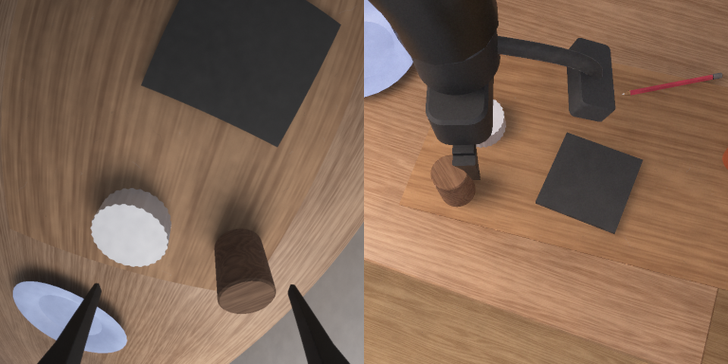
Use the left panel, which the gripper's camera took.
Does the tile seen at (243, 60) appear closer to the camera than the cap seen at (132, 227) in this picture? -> Yes.
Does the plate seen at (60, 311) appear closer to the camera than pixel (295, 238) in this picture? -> No.
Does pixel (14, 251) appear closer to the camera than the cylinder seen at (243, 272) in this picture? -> No.
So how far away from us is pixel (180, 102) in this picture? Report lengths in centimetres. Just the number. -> 15.4
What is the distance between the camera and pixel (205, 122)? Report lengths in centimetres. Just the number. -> 15.9
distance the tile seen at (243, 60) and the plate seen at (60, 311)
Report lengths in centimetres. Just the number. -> 34.5
